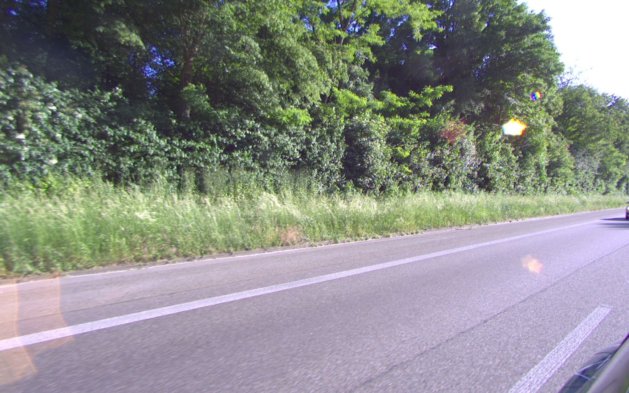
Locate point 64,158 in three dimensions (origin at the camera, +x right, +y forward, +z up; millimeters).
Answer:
(-7146, 9948, 1046)

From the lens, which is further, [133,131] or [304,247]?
[133,131]

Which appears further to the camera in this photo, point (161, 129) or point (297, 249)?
point (161, 129)

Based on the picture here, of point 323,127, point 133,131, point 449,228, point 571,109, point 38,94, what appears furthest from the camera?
point 571,109

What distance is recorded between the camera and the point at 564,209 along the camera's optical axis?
2825 cm

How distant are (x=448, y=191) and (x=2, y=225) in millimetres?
22871

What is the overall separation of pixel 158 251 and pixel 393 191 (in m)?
14.2

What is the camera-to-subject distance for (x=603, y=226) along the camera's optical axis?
16.8 meters

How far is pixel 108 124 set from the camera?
11.1 m

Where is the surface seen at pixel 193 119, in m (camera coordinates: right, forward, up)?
(-4.51, 13.13, 2.76)

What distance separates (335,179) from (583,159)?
4529cm

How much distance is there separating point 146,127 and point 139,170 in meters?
1.35

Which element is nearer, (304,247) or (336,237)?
(304,247)

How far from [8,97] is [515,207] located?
2323cm

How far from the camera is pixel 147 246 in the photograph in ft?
24.4

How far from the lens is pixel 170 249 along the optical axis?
25.4 ft

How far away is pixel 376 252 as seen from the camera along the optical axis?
9.27 meters

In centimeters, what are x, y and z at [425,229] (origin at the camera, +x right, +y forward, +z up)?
(436, 1451, -128)

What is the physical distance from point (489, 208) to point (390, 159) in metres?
5.76

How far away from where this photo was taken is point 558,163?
39422 mm

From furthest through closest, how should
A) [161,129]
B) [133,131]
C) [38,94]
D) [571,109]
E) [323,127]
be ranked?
[571,109]
[323,127]
[161,129]
[133,131]
[38,94]

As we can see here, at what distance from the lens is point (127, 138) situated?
37.3ft

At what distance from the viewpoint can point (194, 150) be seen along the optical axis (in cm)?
1242
